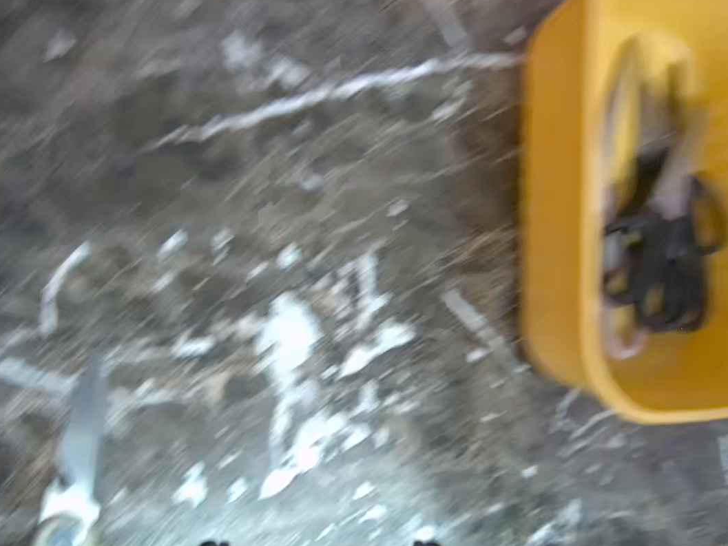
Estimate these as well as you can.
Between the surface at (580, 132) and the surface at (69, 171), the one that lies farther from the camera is the surface at (580, 132).
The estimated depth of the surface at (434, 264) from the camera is 28.6 centimeters.
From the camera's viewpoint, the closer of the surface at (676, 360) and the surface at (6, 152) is the surface at (6, 152).
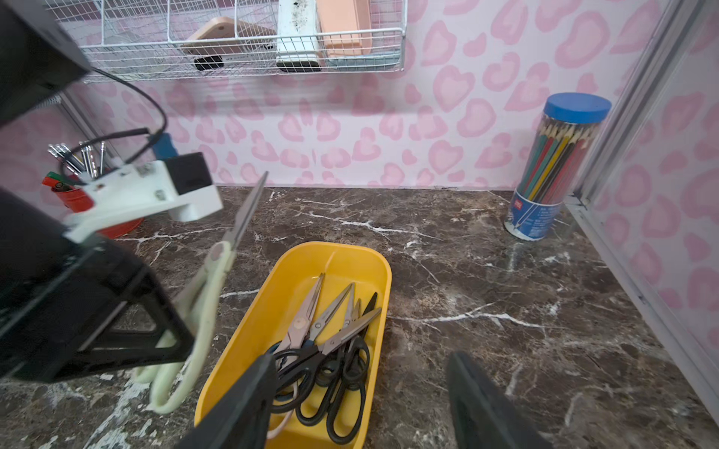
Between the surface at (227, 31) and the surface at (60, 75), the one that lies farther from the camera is the surface at (227, 31).
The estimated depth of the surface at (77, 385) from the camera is 32.4 centimeters.
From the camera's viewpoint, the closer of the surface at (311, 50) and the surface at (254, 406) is the surface at (254, 406).
